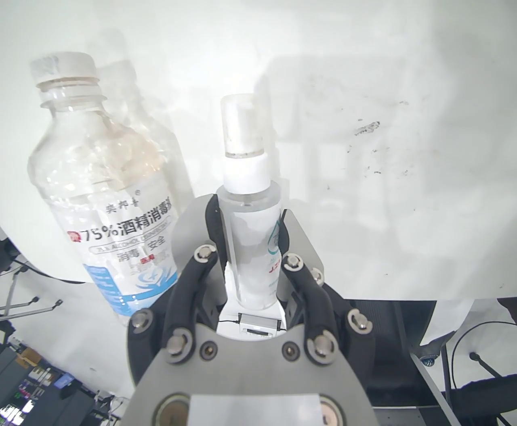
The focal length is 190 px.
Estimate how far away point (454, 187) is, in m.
0.110
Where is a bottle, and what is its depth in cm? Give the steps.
Pixel: (248, 195)
Endpoints: (220, 207), (280, 196)
Span in the image = √((280 - 220)² + (207 - 196)²) = 61 px
Physical span ≈ 3.5 cm
Depth = focal length × physical span / span in the image = 190 × 3.5 / 61 = 10.9 cm
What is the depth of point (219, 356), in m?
0.056
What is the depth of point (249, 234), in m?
0.117
